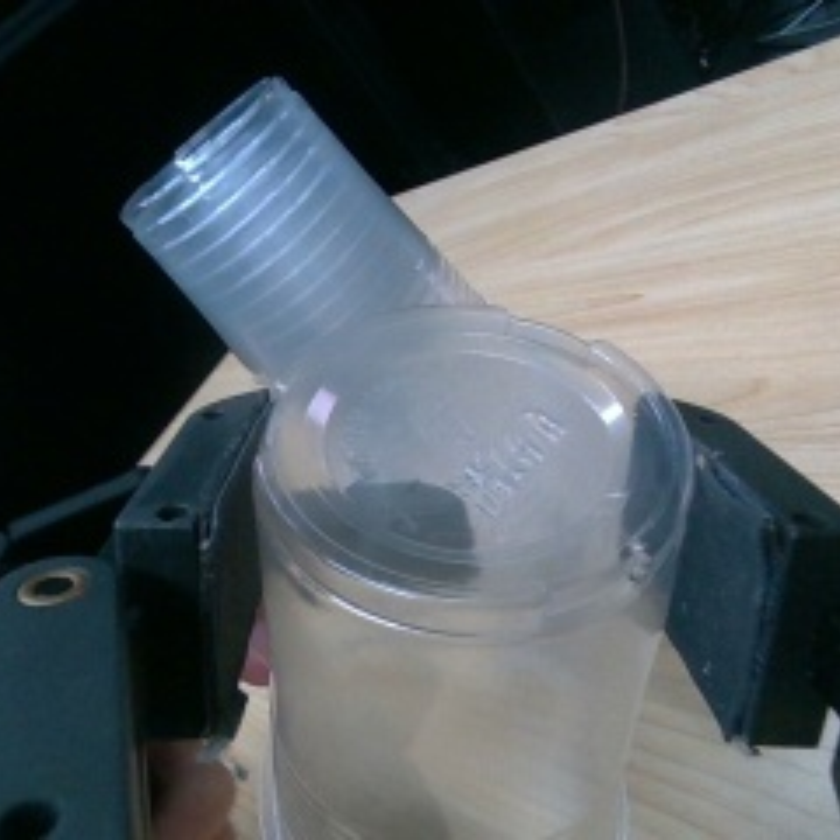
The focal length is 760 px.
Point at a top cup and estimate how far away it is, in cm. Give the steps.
Position in the image: (288, 246)
Edges: (216, 327), (375, 185)
Apparent size = √((375 − 216)² + (327 − 185)²) = 213 px
Real size ≈ 5.0 cm
Distance from the camera = focal length × real size ÷ apparent size = 760 × 5.0 ÷ 213 = 17.8 cm
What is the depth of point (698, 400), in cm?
28.2
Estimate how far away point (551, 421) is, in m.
0.098
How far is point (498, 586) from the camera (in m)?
0.082
